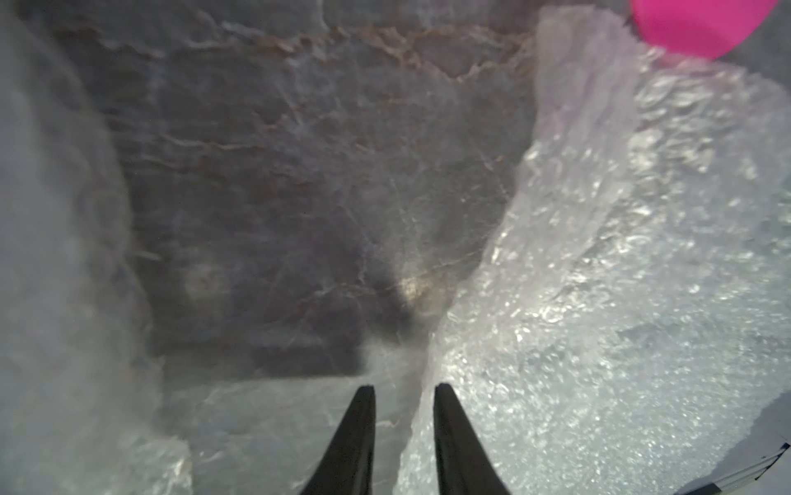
* **the bubble wrap located at (x=611, y=344) depth (from camera):** 14.2cm
